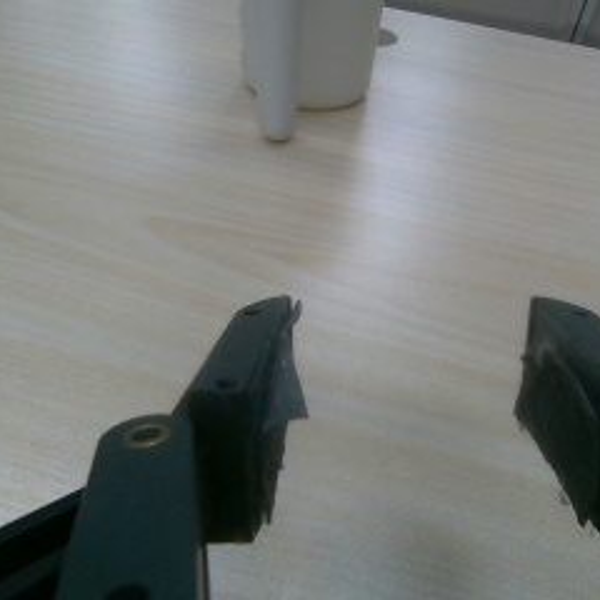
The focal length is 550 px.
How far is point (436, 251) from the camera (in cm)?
20.8
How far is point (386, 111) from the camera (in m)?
0.295
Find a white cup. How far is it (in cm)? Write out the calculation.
Location: (321, 63)
Endpoints: (243, 70), (371, 70)
Size in pixels = 371 - 243 = 128 px
Actual size ~ 6.7 cm
Distance from the camera = focal length * actual size / size in pixels = 550 * 6.7 / 128 = 28.8 cm
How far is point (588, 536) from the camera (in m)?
0.132
